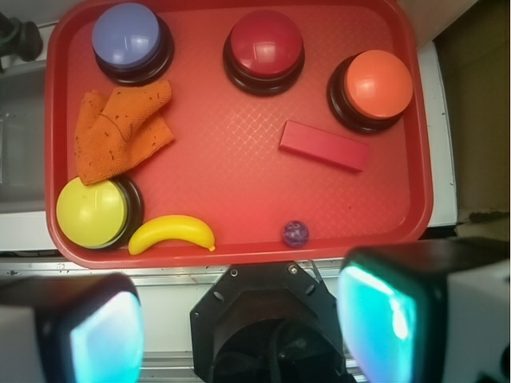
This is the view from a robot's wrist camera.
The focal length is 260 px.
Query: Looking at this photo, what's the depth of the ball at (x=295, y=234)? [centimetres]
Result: 26.1 cm
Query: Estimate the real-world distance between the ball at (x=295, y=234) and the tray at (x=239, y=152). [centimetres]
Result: 10.5 cm
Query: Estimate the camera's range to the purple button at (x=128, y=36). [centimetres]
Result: 25.7 cm
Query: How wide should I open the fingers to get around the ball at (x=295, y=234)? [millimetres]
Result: 25 mm
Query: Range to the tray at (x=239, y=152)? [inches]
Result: 11.2 in
